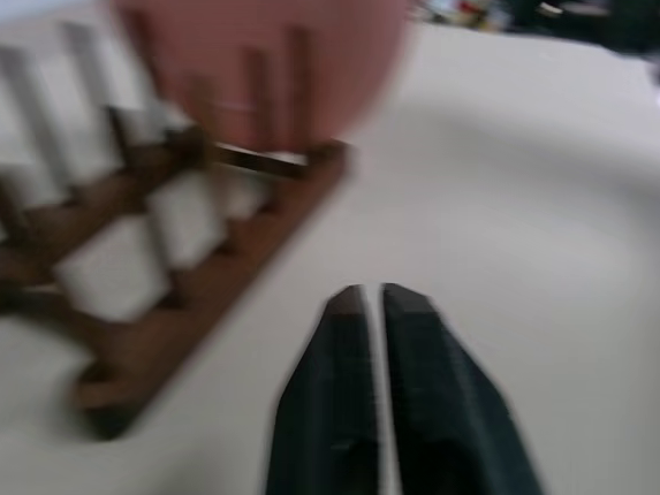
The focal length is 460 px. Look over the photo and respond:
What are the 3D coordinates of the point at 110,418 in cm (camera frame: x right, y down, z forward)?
(-7.5, 5.8, 15.2)

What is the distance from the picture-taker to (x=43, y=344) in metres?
0.186

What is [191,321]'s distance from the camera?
0.181 metres

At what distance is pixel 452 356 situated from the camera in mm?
72

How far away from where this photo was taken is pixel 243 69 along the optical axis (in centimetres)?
24.3

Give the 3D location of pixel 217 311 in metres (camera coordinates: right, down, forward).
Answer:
(-0.048, 0.028, 0.195)

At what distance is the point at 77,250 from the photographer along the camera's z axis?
23.6cm

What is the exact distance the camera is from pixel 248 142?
0.900ft

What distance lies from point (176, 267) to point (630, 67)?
52.3cm

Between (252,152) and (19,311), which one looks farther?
(252,152)

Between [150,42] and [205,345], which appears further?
[150,42]

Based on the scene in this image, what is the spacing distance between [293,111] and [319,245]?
74 millimetres

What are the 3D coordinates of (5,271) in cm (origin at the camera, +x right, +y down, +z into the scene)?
(-14.6, 1.1, 20.2)

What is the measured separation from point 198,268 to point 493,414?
15.8cm

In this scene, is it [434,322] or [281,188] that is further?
[281,188]

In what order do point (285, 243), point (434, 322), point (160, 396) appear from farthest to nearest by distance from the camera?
point (285, 243) → point (160, 396) → point (434, 322)

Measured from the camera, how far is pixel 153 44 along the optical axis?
0.813 feet

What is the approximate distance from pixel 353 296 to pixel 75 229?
200 millimetres

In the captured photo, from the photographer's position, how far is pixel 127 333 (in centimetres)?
16.8

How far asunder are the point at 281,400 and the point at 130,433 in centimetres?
11.1

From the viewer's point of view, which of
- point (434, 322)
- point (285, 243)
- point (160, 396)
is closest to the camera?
point (434, 322)

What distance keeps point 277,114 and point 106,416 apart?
0.171 m

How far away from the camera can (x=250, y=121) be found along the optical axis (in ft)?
0.856
